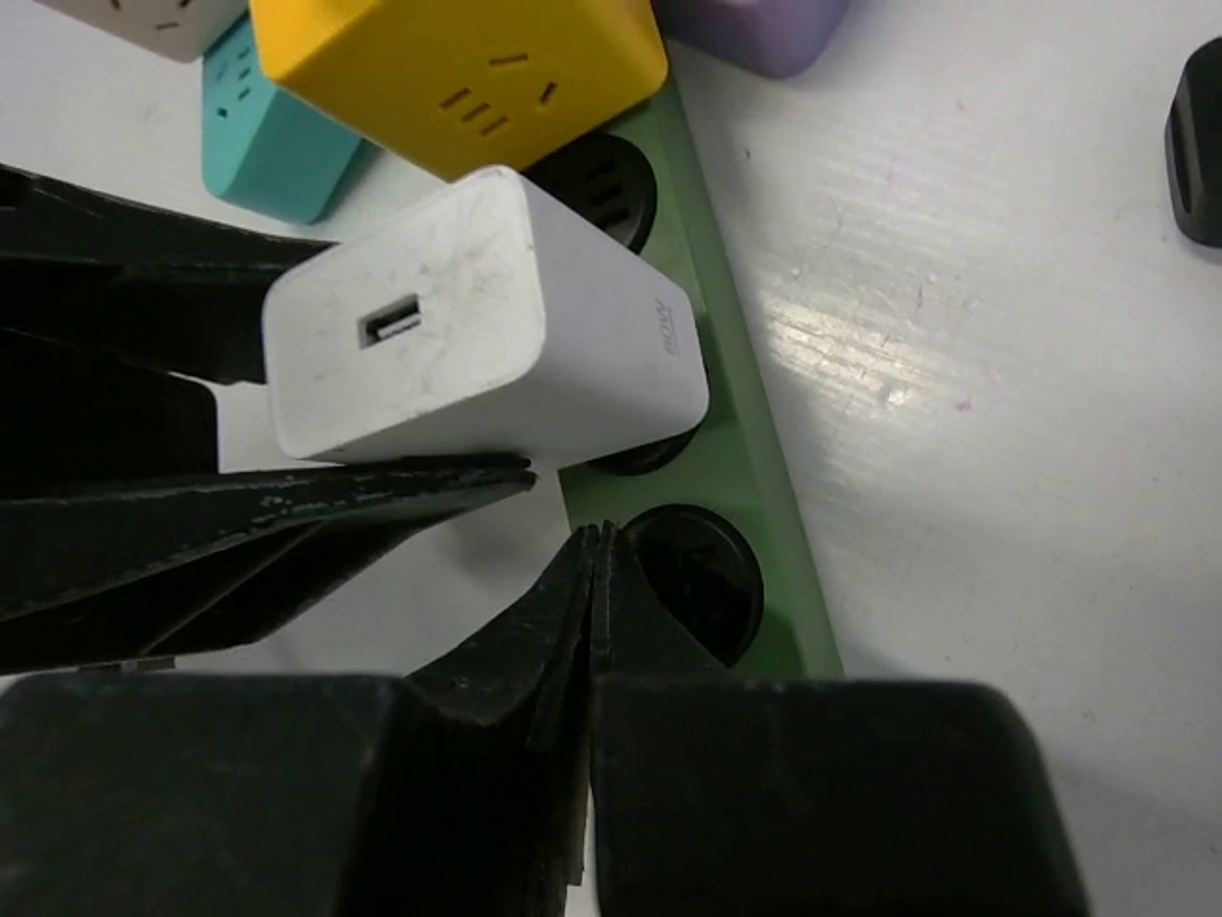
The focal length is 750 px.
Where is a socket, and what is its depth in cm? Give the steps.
Pixel: (277, 157)
Edges: (202, 76), (326, 209)
Apparent size = sqrt((326 - 202)^2 + (209 - 76)^2) = 182 px
True size: about 5.6 cm
Distance = focal length * true size / apparent size = 750 * 5.6 / 182 = 23.1 cm
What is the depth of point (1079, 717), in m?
0.150
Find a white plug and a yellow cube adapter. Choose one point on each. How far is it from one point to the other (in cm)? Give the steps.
White plug: at (482, 325), depth: about 10.3 cm
Yellow cube adapter: at (461, 85), depth: about 14.7 cm
Gap across the image: about 5.7 cm
Depth gap = 14.7 - 10.3 = 4.4 cm
Total distance = sqrt(gap across the image^2 + depth gap^2) = sqrt(5.7^2 + 4.4^2) = 7.2 cm
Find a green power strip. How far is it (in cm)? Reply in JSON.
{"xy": [728, 472], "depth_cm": 15.6}
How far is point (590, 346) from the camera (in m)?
0.107
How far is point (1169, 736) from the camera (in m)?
0.144
